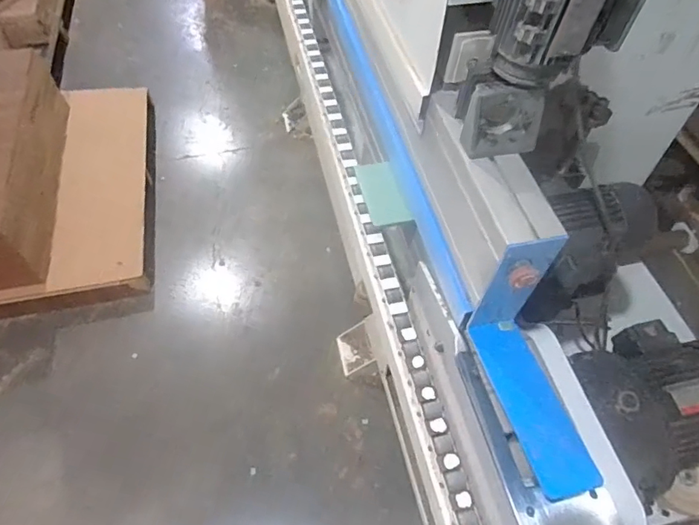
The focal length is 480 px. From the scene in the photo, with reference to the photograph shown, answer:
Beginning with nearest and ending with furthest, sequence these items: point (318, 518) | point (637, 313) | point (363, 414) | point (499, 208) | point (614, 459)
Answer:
1. point (499, 208)
2. point (614, 459)
3. point (637, 313)
4. point (318, 518)
5. point (363, 414)

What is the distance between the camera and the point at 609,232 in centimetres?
73.9

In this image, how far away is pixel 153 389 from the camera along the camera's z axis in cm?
164.5

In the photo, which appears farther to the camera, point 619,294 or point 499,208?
point 619,294

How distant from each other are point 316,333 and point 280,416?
320 mm

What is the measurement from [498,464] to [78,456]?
1.388m

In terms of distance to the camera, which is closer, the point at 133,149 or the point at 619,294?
the point at 619,294

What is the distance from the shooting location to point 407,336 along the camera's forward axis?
0.777 metres

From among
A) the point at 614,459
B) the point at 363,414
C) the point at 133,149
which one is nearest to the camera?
the point at 614,459

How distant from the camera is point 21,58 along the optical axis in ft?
6.124

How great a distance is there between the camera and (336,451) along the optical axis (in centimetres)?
156.1

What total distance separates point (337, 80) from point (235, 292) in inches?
34.47

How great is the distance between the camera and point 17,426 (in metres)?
1.564

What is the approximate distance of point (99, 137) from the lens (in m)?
2.133

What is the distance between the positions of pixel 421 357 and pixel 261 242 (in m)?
1.365

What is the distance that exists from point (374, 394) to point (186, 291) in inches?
32.58

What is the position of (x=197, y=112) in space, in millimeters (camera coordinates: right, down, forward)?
(-818, -803, 2564)

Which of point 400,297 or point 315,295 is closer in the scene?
point 400,297

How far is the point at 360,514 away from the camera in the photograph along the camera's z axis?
144.0cm

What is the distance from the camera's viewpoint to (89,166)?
2.025 meters

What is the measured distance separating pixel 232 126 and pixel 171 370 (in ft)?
4.283

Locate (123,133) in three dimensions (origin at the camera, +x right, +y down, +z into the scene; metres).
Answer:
(-1.018, -0.578, 2.151)

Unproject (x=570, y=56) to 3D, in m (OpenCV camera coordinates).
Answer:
(0.255, -0.237, 0.550)
